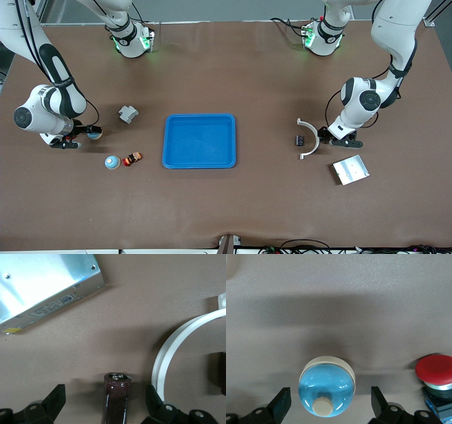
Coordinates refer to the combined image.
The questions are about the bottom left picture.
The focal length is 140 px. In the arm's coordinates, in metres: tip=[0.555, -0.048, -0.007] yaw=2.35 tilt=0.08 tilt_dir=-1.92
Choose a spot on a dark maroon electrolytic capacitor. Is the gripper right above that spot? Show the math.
Dark maroon electrolytic capacitor: at (116, 396)
Spot straight below the gripper: (105, 392)
Error right in the image ≈ 0.014 m
Error up in the image ≈ 0.006 m (measured in the arm's xy plane; from this camera angle, the point appears below the landing spot)
Image right, in the arm's axes = (cos(yaw), sin(yaw)) = (cos(2.35), sin(2.35)) = (-0.703, 0.711)
Image up, in the arm's axes = (-sin(yaw), cos(yaw)) = (-0.711, -0.703)
Move = error right × image right + error up × image up = 0.014 × (-0.703, 0.711) + 0.006 × (-0.711, -0.703) = (-0.014, 0.006) m
New position = tip + move = (0.555, -0.048) + (-0.014, 0.006) = (0.541, -0.042) m
Length of the move = √((-0.014)² + 0.006²) = 0.015 m
Lined up (within 0.02 m)? 0.015 < 0.02, so yes
